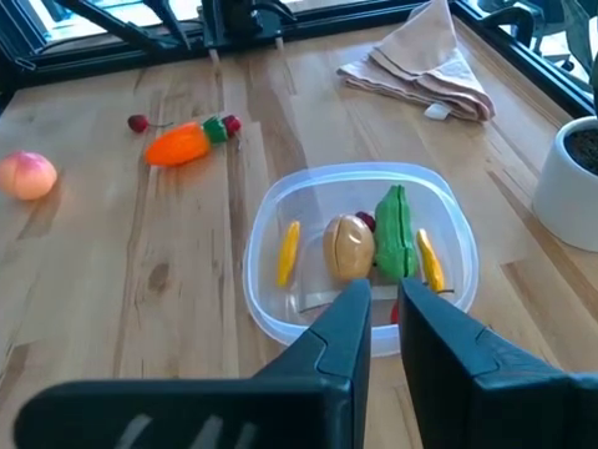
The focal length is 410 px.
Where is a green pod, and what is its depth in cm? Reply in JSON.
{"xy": [394, 233], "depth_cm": 33.2}
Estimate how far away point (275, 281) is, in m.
0.35
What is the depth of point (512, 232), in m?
0.38
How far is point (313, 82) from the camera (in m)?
0.61
